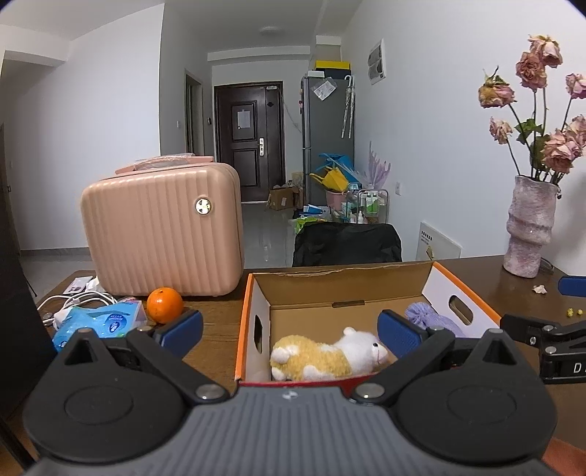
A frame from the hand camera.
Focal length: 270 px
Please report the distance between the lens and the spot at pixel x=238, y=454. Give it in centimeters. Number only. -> 3.9
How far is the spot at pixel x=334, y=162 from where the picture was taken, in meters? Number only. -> 2.469
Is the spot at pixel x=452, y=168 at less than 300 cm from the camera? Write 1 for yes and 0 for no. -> 1
